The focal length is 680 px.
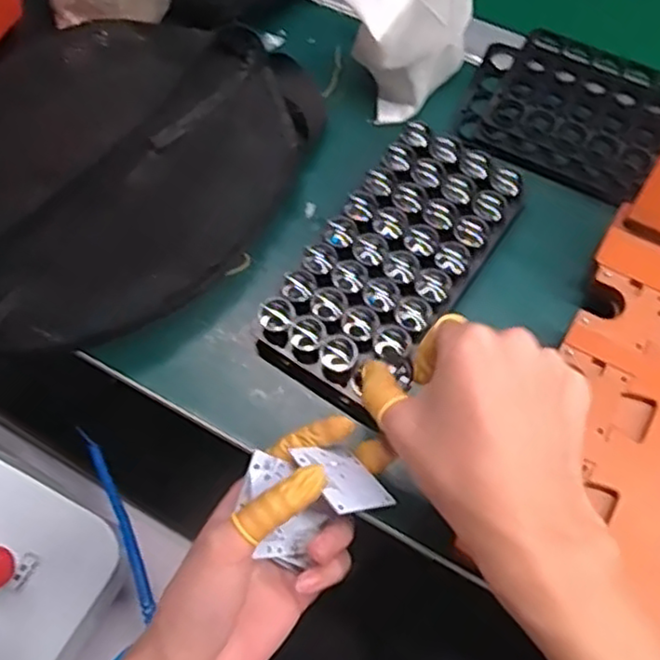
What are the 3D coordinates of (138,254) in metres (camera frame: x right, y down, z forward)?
(-0.132, -0.052, 0.469)

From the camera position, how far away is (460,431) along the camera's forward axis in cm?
29.7

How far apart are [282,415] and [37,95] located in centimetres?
28.3

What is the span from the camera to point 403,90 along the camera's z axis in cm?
50.6

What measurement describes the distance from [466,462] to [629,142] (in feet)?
1.01

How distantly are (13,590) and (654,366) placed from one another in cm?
45.7

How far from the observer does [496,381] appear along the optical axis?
11.76 inches

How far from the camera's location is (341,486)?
34.5 cm

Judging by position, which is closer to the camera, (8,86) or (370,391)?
(370,391)

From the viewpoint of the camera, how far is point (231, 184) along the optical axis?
0.48 m

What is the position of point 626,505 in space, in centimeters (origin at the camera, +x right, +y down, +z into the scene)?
(16.2, 9.6, 37.2)

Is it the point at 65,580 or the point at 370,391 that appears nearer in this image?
the point at 370,391

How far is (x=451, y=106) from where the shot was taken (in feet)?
1.72

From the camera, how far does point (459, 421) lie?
298 millimetres

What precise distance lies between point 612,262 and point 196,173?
0.919 ft

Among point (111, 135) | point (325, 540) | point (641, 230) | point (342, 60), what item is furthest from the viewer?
point (342, 60)

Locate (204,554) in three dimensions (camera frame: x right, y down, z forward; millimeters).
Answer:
(-60, 108, 323)

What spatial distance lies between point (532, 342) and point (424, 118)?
0.27 meters

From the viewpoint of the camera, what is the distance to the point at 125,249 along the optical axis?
0.47 metres

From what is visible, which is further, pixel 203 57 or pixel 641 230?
pixel 203 57

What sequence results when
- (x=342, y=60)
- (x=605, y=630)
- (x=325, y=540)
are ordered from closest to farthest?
(x=605, y=630)
(x=325, y=540)
(x=342, y=60)

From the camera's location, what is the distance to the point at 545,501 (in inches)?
10.99

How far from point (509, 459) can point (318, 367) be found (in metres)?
0.17
